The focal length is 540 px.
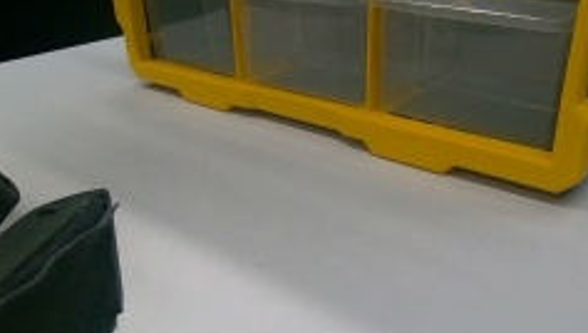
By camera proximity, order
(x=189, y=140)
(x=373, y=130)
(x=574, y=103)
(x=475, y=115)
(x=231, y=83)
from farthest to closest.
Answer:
(x=231, y=83) > (x=189, y=140) > (x=373, y=130) > (x=475, y=115) > (x=574, y=103)

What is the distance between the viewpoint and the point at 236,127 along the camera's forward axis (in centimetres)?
40.2

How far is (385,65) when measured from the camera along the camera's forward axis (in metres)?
0.334

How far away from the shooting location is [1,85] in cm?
51.2

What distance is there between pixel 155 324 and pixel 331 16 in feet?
0.722

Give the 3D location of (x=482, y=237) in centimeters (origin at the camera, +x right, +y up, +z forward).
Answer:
(9.3, -3.5, 26.1)

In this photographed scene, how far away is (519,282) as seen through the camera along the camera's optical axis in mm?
229

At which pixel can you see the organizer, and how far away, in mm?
[564,140], 268 mm

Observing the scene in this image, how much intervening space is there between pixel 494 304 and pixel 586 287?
0.044 metres

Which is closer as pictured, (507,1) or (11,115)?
(507,1)

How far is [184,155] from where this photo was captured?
1.185 feet

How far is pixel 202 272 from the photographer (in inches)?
9.60

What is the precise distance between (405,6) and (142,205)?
0.183 metres

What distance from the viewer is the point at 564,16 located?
0.816ft

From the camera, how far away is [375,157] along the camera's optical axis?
347 millimetres

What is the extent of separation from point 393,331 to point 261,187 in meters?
0.136

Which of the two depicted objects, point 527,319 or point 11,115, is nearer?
point 527,319

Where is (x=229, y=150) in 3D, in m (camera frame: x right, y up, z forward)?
(-0.043, 0.011, 0.365)
